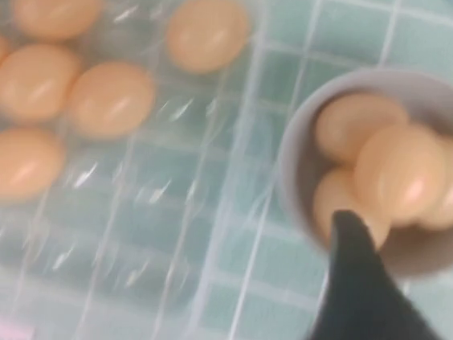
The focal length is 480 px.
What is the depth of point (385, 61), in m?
0.307
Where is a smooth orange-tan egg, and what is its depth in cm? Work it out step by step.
Pixel: (38, 74)
Edge pixels: (40, 44), (40, 120)
Apparent size = 120 - 44 = 76 px
Real size: about 4.5 cm
Depth = focal length * real size / apparent size = 480 * 4.5 / 76 = 28.4 cm
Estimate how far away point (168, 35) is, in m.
0.291
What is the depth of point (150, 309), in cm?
31.4
